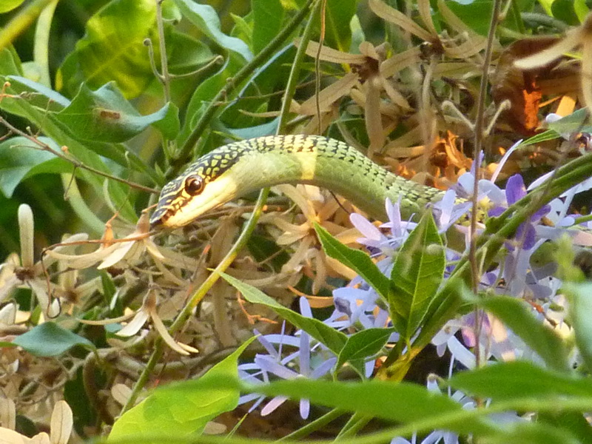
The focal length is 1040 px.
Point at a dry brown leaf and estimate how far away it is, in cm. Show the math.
Pixel: (520, 84)
Edge pixels: (516, 130), (525, 39)
Size in pixels = sqrt((525 - 516)^2 + (130 - 39)^2) = 91 px
Real size ≈ 3.0 cm
Distance from the camera = focal length * real size / size in pixels = 1040 * 3.0 / 91 = 34.3 cm
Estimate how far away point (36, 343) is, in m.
0.331
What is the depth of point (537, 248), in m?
0.266
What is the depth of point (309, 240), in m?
0.340
